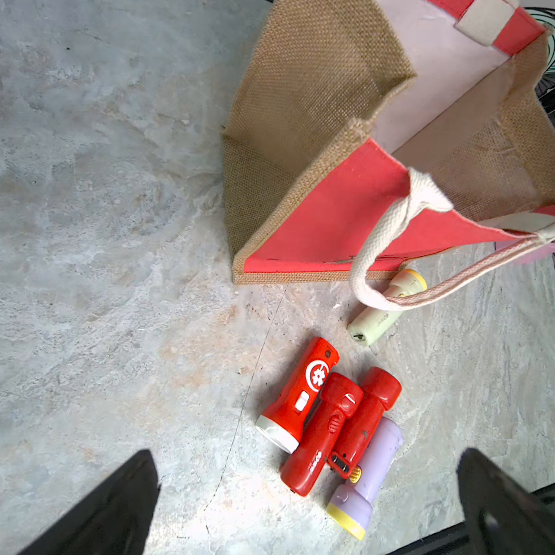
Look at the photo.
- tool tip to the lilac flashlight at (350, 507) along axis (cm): 13.1
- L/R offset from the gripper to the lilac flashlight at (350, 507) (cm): right by 4.7
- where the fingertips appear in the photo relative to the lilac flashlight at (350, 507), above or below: above
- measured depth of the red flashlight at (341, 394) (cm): 34.6
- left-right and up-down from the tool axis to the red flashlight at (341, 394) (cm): right by 4.0, down by 17.2
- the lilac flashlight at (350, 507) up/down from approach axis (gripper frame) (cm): down by 25.8
